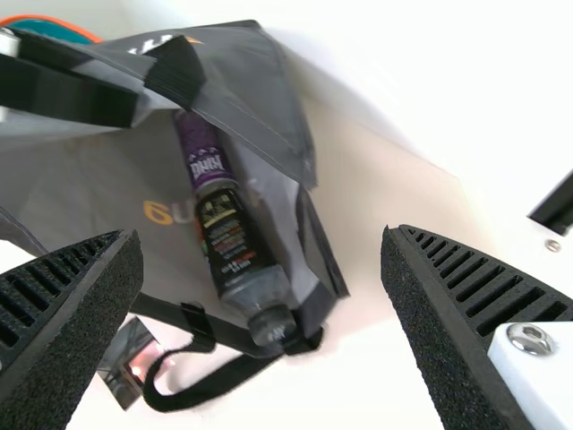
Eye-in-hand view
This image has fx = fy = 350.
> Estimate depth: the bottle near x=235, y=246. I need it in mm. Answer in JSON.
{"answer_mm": 336}
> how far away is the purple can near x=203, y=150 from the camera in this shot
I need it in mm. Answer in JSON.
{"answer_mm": 422}
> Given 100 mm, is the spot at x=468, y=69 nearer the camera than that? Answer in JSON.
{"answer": false}
